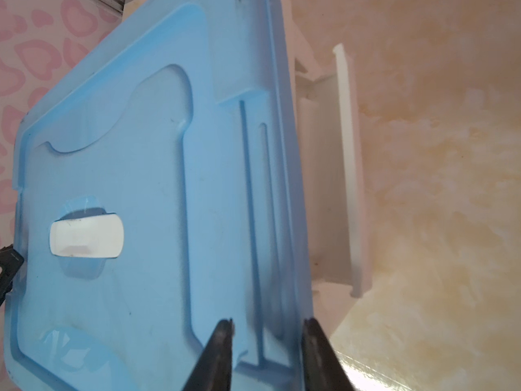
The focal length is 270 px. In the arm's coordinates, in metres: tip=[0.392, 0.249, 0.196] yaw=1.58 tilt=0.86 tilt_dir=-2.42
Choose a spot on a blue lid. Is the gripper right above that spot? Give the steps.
Blue lid: at (160, 138)
Where the gripper would land: (264, 333)
Offset right in the image ≈ -0.066 m
Offset up in the image ≈ 0.078 m
Image right, in the arm's axes = (cos(yaw), sin(yaw)) = (cos(1.58), sin(1.58)) = (-0.009, 1.000)
Image up, in the arm's axes = (-sin(yaw), cos(yaw)) = (-1.000, -0.009)
Move = offset right × image right + offset up × image up = -0.066 × (-0.009, 1.000) + 0.078 × (-1.000, -0.009) = (-0.077, -0.067) m
New position = tip + move = (0.392, 0.249) + (-0.077, -0.067) = (0.315, 0.182) m
Length of the move = √((-0.077)² + (-0.067)²) = 0.102 m
Lined up (within 0.02 m)? 0.102 ≥ 0.02, so no
